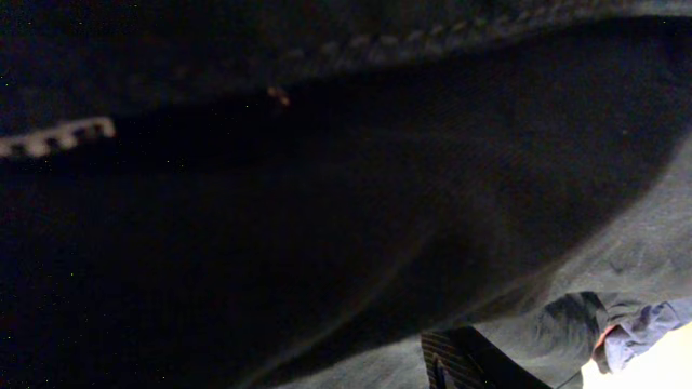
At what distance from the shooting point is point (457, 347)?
0.236 feet
